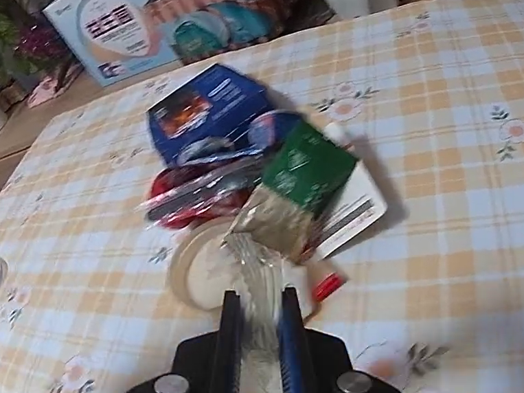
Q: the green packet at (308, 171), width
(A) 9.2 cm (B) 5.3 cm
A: (B)
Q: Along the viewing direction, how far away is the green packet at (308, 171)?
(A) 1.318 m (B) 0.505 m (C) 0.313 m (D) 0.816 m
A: (C)
